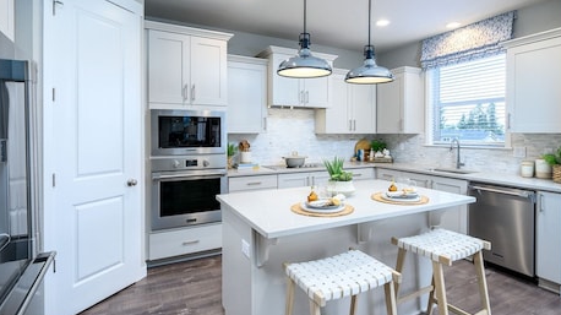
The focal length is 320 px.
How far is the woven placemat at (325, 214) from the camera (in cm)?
184.4
